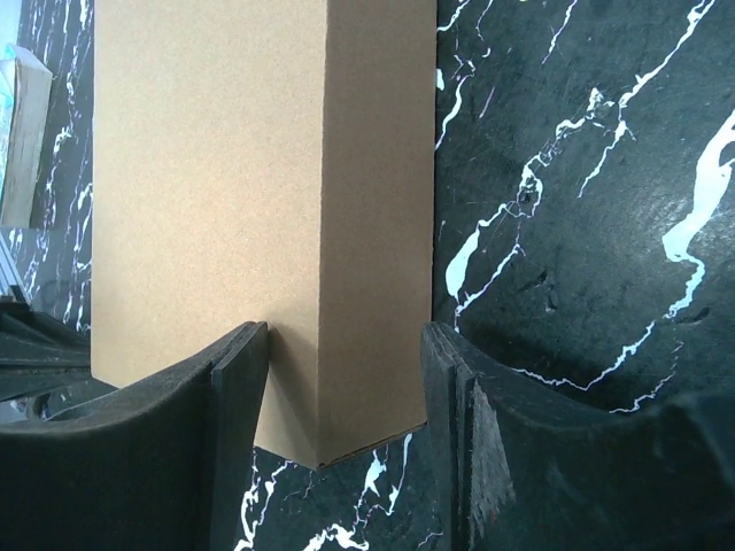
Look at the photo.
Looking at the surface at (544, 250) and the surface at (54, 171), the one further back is the surface at (54, 171).
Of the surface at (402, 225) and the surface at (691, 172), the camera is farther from the surface at (402, 225).
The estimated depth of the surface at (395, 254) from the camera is 16.1 cm.
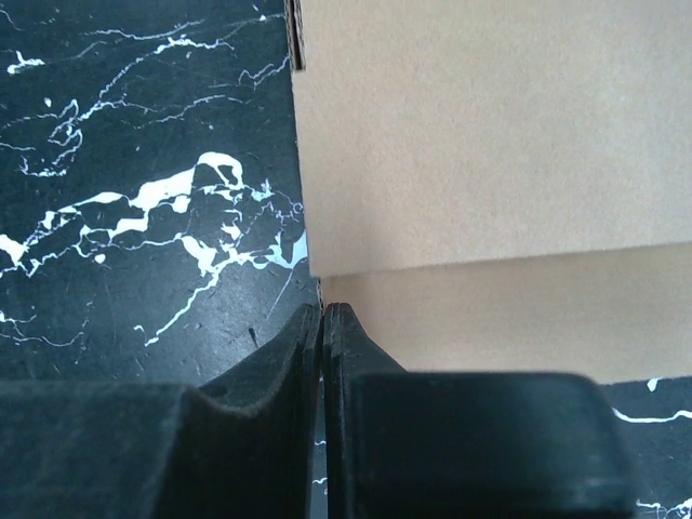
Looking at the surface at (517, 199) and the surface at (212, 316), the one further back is the surface at (212, 316).
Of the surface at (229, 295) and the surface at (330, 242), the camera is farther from the surface at (229, 295).
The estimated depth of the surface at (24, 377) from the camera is 18.8 cm.
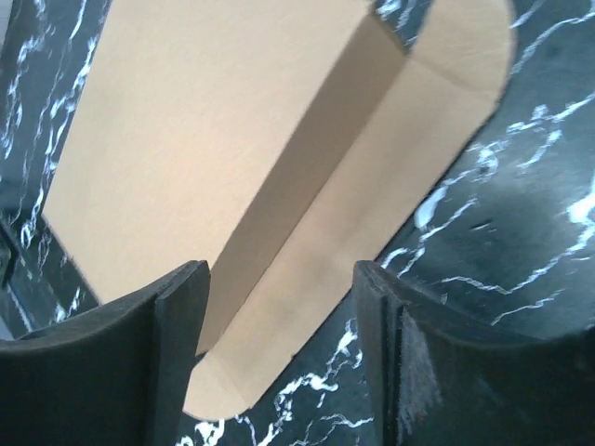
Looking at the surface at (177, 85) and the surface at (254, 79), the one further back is the surface at (177, 85).
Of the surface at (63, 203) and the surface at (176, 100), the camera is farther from the surface at (63, 203).
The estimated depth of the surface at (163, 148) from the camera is 23.0 cm.
